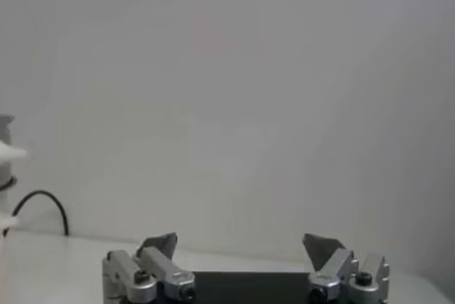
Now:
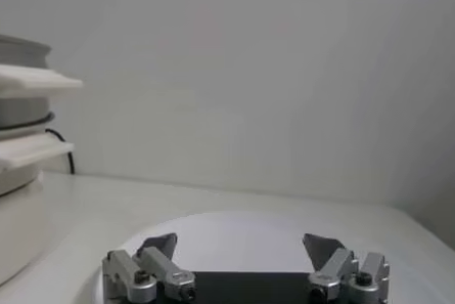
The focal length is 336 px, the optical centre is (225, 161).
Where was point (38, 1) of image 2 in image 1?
[40, 67]
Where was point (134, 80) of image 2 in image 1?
[127, 139]
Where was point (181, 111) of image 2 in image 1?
[174, 169]
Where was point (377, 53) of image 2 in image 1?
[383, 104]
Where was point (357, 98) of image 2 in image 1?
[364, 153]
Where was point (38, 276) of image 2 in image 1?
out of view
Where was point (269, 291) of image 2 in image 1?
on the gripper
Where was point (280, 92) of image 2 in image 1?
[278, 148]
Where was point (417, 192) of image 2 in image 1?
[446, 260]
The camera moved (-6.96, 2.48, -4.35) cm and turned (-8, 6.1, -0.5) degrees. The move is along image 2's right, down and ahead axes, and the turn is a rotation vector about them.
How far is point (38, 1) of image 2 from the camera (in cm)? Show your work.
In image 1: (40, 67)
Lens distortion: small
Corrected for the turn = (40, 67) rotated by (8, -6.1, 0.5) degrees = (-21, 3)
Disparity in x = -21 - 38 = -59 px
Pixels from centre = -21 - 225 = -246 px
Depth = (focal length * move right - pixels from centre * move ahead) / disparity = (336 * (-6.96) - (-246) * (-4.35)) / (-59) = (-2338.56 - 1070.1) / (-59) = -3408.66 / (-59) = 57.8 cm
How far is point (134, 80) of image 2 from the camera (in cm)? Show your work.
In image 1: (127, 139)
Lens distortion: small
Corrected for the turn = (127, 139) rotated by (8, -6.1, 0.5) degrees = (85, 88)
Disparity in x = 85 - 134 = -49 px
Pixels from centre = 85 - 225 = -140 px
Depth = (focal length * move right - pixels from centre * move ahead) / disparity = (336 * (-6.96) - (-140) * (-4.35)) / (-49) = (-2338.56 - 609) / (-49) = -2947.56 / (-49) = 60.2 cm
